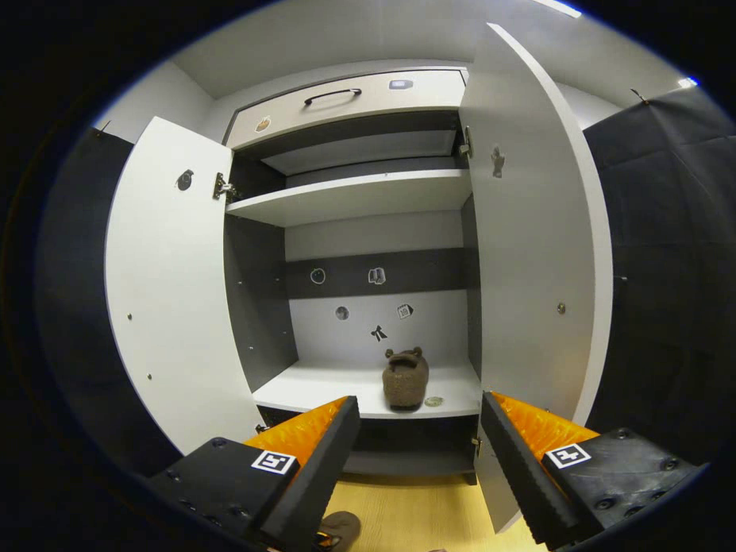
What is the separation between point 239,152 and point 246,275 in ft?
0.99

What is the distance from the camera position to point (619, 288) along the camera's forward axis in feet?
1.91

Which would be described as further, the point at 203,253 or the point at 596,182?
the point at 203,253

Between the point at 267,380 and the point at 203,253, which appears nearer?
the point at 203,253

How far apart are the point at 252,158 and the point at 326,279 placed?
16.26 inches

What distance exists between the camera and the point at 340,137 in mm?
452

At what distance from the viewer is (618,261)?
585 mm

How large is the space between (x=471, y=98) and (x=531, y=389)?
1.366 ft

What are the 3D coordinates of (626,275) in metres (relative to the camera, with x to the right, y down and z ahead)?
(0.899, -0.017, 0.545)

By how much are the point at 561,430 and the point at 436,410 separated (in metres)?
0.38

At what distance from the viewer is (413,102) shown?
34.7 centimetres

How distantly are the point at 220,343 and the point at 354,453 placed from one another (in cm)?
42.7

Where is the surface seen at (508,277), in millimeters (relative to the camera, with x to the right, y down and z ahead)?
(147, 1, 238)

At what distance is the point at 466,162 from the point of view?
1.231 feet

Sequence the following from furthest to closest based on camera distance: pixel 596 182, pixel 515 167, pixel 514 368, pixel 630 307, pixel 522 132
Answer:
pixel 630 307 → pixel 514 368 → pixel 515 167 → pixel 522 132 → pixel 596 182

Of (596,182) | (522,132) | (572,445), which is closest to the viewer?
(572,445)

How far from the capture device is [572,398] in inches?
4.20

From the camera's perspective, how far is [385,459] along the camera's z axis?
1.490 ft

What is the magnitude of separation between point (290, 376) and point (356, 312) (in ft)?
0.87

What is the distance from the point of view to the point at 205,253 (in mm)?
385

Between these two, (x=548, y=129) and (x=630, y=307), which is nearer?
(x=548, y=129)

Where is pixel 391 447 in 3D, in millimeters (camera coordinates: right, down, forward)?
(34, 480, 495)

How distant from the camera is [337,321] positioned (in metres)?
0.70
